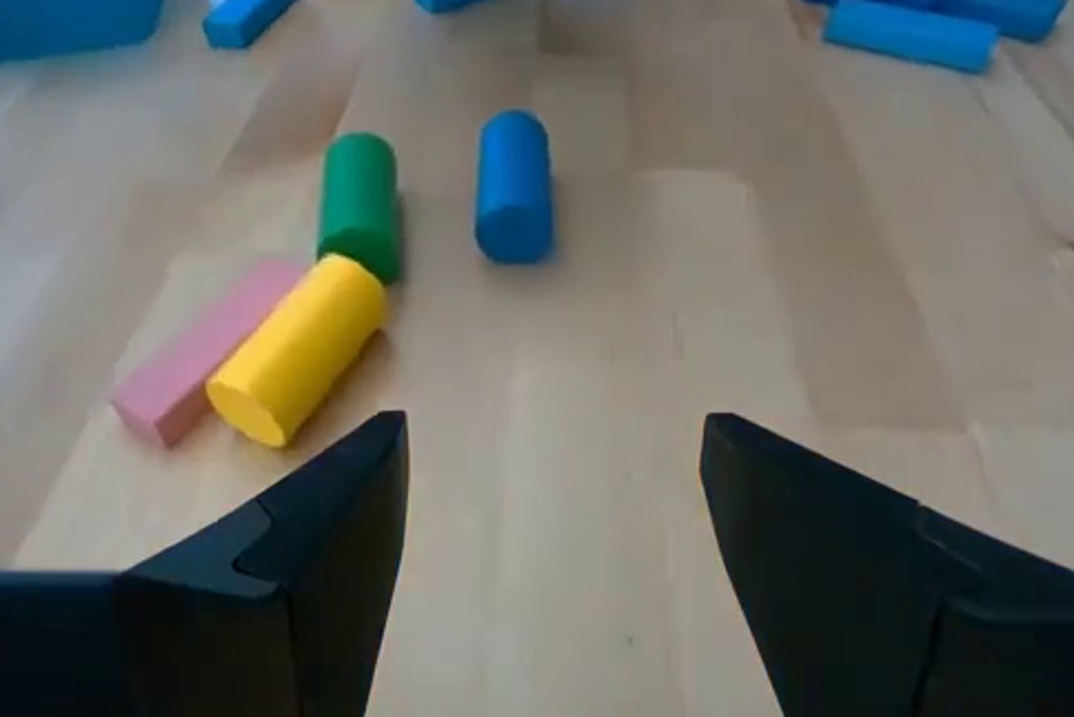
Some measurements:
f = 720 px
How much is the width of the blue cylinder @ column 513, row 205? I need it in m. 0.026
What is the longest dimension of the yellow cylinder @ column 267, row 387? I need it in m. 0.064
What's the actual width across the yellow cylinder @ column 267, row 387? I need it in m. 0.029
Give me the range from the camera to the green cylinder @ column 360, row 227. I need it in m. 0.254
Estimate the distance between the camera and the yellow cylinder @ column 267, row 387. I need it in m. 0.214
